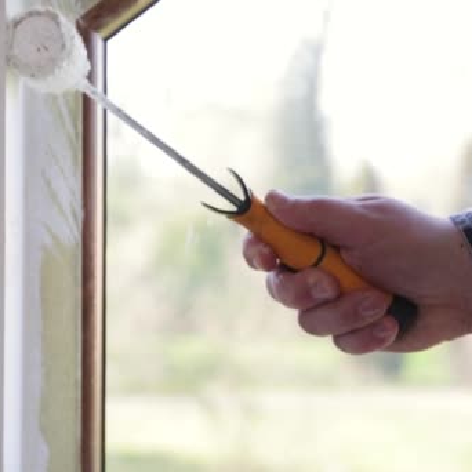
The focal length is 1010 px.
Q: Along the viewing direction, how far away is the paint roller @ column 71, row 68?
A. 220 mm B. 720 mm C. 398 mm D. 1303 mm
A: B.
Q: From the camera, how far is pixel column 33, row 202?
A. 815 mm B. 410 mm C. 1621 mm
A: A.
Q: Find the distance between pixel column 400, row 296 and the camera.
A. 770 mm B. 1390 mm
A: A.
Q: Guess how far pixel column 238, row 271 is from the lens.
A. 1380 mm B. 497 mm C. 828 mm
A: C.
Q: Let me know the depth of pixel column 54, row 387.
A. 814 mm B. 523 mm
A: A.
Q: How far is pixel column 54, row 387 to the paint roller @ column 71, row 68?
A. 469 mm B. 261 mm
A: B.
